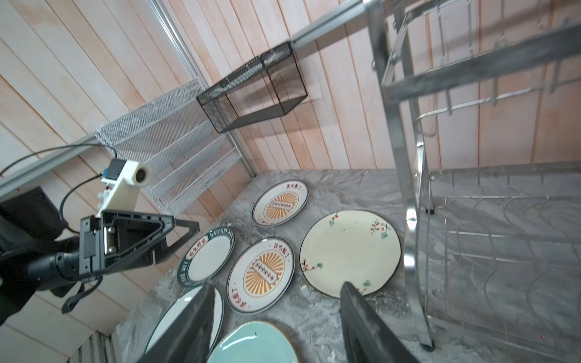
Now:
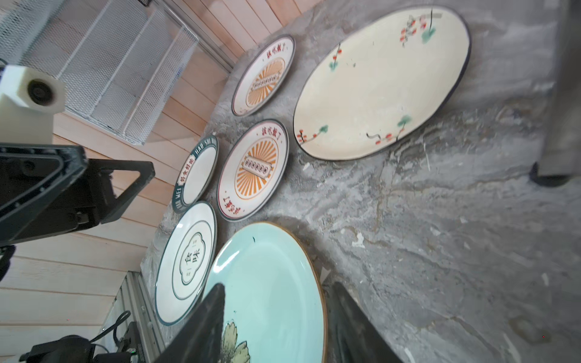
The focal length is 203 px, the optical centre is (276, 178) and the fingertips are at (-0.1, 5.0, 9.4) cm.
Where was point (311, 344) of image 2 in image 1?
out of view
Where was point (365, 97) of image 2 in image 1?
[347, 256]
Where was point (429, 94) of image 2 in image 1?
[380, 273]
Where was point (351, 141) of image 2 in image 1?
[335, 282]
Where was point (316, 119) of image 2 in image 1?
[316, 255]
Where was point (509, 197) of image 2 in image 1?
[411, 351]
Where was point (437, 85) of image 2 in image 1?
[385, 269]
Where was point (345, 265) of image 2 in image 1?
out of view
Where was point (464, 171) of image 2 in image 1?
[393, 328]
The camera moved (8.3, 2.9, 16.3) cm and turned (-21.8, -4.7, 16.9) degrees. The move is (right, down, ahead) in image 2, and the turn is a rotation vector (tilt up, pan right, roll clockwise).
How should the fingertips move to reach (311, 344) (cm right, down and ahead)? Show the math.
Same point in image 1: out of view, so can't triangulate
Depth ≈ 17.2 cm
Right of the camera ≈ 3.0 cm
Down from the camera ≈ 13.2 cm
Offset = (right, down, depth) - fingertips = (3.0, 13.2, 17.2) - (-0.1, 5.0, 9.4) = (3.1, 8.2, 7.8) cm
Would closing now pinch that exact spot? no
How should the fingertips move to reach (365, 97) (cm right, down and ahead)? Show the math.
Same point in image 1: (347, 256)
Lens distortion: small, but non-square pixels can throw off triangulation
Depth ≈ 24.6 cm
Right of the camera ≈ 10.9 cm
Down from the camera ≈ -9.2 cm
Offset = (right, down, depth) - fingertips = (10.9, -9.2, 24.6) - (-0.1, 5.0, 9.4) = (11.0, -14.2, 15.2) cm
Would closing now pinch that exact spot? no
